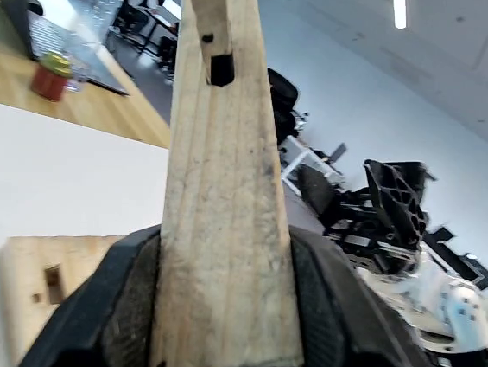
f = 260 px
Question: Which half of the picture would contain the red jar, right or left, after a flip that keeps the top and bottom edges where they are? Answer in JSON.
Answer: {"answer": "right"}

Question: To centre the red jar by trimming the frame, which side should I trim, right or left? Answer in JSON.
Answer: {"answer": "right"}

